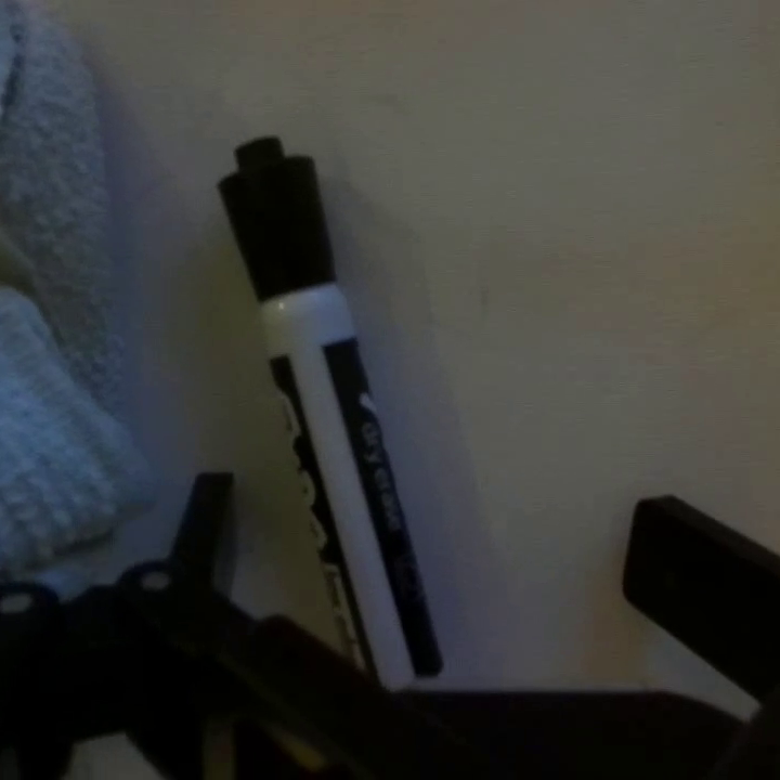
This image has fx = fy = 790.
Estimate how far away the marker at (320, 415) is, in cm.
14.2
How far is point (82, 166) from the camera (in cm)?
13.8
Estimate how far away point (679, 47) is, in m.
0.146
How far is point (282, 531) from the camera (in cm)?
15.9
